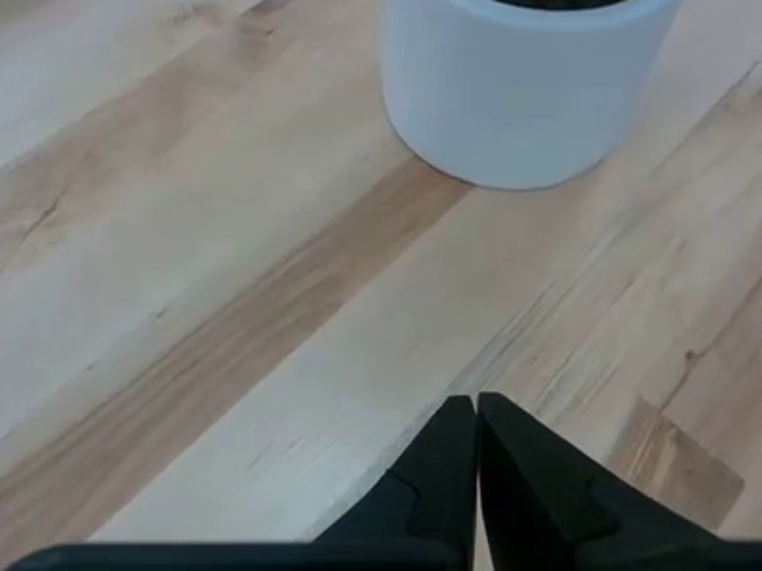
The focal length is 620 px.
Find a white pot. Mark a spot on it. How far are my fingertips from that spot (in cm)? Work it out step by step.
Where the fingertips would meet: pixel (475, 422), depth ~ 11.0 cm
White pot: pixel (515, 80), depth ~ 18.2 cm
Forward = object depth - fingertip depth = 18.2 - 11.0 = 7.2 cm
Right of the fingertips ~ 1.9 cm
Down from the fingertips ~ -8.9 cm
Straight-line distance = sqrt(forward**2 + right**2 + down**2) = sqrt(7.2**2 + 1.9**2 + (-8.9)**2) = 11.6 cm
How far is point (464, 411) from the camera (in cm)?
9.8
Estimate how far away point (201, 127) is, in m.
0.23
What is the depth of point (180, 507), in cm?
17.5
